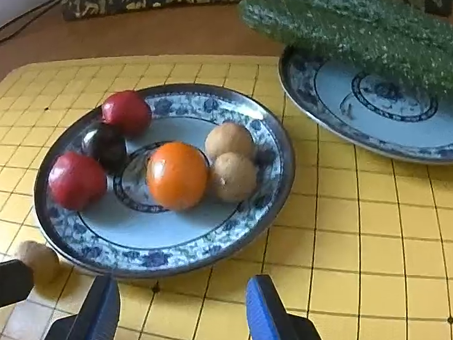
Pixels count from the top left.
Sliding the camera sideways to centre the fruit plate located at (124, 236), which way should it move, right or left?
Answer:
Left.
If you covered the half of the photo that doesn't show the part of the fruit plate located at (124, 236), which half would stay visible, right or left?
Answer:
Left.
